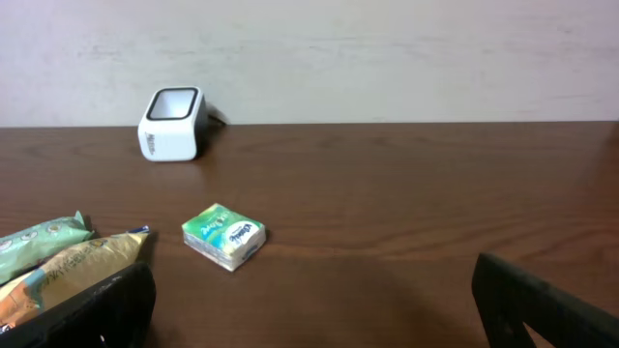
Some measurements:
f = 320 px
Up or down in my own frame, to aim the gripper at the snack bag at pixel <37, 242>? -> Down
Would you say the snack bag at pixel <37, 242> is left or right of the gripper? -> Left
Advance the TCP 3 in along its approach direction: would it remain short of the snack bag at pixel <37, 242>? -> Yes
